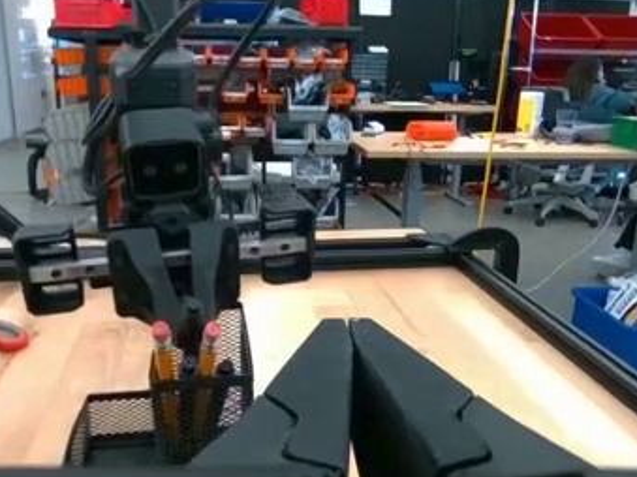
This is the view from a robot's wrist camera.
> Does the black organizer at x=117, y=436 sit on the left-hand side of the gripper in this picture?
yes
> how far do I still have to push forward to be even with the black organizer at x=117, y=436
[millimetres]
Approximately 237 millimeters.
> In the wrist camera's image, what's the vertical gap between the black organizer at x=117, y=436 and the gripper's pointing direction, in millimetres?
Target offset 210 millimeters down.
